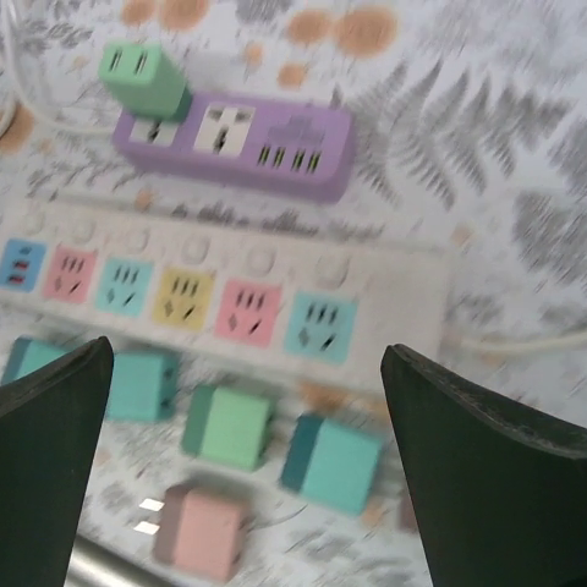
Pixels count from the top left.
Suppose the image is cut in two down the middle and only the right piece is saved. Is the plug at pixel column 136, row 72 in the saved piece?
no
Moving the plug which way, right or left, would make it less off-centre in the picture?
right
